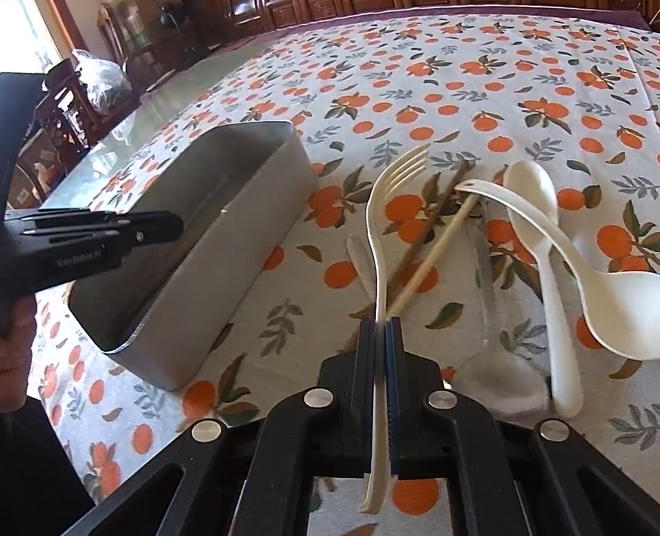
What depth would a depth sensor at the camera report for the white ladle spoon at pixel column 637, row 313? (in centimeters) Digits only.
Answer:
12.2
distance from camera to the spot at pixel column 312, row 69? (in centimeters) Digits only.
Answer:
48.0
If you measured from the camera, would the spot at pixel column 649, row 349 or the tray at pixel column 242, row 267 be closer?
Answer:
spot at pixel column 649, row 349
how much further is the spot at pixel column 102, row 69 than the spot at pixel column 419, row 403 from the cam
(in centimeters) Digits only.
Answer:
136.0
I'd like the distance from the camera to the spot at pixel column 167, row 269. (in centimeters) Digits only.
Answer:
28.5
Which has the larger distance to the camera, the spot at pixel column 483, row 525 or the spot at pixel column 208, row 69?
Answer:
spot at pixel column 208, row 69
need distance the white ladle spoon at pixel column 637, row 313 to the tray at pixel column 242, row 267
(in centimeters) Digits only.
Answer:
22.8
